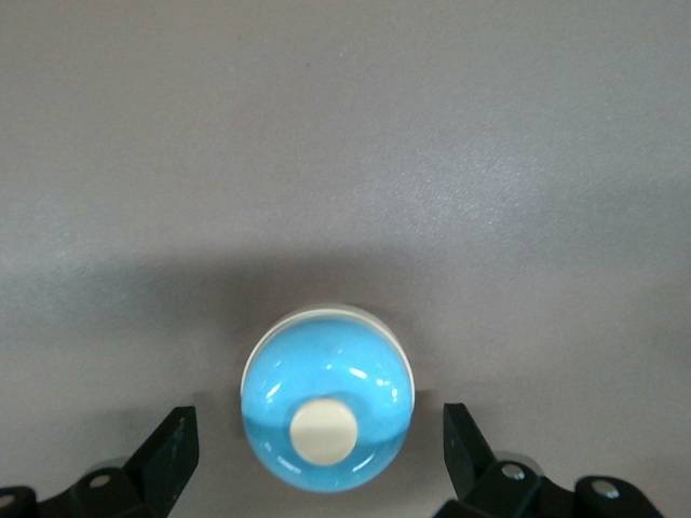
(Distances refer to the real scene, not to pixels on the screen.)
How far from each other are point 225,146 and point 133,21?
0.191 feet

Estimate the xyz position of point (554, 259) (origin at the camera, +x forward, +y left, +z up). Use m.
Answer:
(0.159, -0.079, 0.000)

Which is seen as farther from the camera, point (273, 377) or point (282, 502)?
point (282, 502)

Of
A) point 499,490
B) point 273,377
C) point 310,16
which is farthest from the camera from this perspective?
point 310,16

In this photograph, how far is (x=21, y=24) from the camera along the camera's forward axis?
15.6cm

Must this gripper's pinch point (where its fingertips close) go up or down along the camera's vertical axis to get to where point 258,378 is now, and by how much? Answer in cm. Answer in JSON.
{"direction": "up", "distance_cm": 2.2}

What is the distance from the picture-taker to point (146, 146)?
15.8 cm

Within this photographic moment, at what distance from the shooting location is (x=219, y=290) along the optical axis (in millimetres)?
160

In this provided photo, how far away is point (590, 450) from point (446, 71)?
0.513 feet

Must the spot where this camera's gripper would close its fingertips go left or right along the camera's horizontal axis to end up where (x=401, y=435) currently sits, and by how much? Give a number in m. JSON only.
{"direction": "right", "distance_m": 0.028}

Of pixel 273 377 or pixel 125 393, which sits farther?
pixel 125 393

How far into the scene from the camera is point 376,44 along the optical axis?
0.155 meters

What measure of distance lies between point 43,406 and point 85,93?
12.3cm

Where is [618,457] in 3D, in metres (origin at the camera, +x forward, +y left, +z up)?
(0.162, -0.106, -0.077)

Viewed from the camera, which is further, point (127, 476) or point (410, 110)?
point (410, 110)

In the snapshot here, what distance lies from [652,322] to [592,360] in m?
0.028

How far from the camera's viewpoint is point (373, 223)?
0.520 feet

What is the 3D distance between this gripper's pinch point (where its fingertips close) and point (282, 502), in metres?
0.039

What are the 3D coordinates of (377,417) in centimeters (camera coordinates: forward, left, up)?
(12.8, -0.9, -4.8)

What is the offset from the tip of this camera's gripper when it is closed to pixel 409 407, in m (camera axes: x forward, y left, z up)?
(-0.026, -0.031, 0.011)

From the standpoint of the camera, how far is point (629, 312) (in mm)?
159

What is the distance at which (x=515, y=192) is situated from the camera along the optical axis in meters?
0.158

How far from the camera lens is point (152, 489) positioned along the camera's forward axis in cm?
11.5

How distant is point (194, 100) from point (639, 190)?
0.172 metres

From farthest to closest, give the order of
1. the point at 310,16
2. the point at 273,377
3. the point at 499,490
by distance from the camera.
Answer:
the point at 310,16 > the point at 273,377 > the point at 499,490

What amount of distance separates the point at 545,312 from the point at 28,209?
0.665 feet

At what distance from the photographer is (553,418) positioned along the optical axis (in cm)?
16.1
